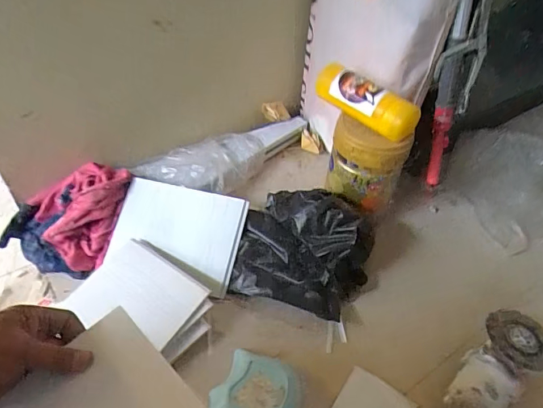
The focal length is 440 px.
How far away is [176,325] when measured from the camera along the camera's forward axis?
62.9cm

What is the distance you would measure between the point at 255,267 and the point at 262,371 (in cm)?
18.1

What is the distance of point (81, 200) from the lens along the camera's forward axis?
706mm

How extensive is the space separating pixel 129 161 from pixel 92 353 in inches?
21.44

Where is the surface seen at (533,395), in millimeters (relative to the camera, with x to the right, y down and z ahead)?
(369, 270, 627)

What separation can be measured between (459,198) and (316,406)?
22.17 inches

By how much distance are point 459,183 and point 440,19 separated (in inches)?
16.10

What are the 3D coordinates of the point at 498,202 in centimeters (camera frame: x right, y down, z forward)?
(47.8, -0.3, 93.5)

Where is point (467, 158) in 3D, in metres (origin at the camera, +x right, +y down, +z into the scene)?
(0.459, -0.107, 1.039)

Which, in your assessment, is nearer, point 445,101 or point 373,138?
point 373,138

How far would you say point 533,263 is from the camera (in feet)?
2.697

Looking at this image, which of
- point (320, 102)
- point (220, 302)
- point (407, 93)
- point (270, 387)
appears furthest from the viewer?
point (320, 102)

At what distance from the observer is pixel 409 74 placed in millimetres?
791

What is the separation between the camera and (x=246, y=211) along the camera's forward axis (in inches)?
29.62

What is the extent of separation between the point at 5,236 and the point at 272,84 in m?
0.576

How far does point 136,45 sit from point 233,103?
0.315m

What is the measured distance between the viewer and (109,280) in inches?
26.11

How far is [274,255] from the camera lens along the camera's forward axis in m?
0.724

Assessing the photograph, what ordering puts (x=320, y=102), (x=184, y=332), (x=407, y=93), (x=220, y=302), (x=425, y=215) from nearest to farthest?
(x=184, y=332)
(x=220, y=302)
(x=407, y=93)
(x=425, y=215)
(x=320, y=102)

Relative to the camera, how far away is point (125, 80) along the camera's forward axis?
70.4 cm

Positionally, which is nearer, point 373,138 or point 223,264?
point 373,138

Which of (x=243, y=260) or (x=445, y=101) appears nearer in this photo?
(x=243, y=260)

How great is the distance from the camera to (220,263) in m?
0.811
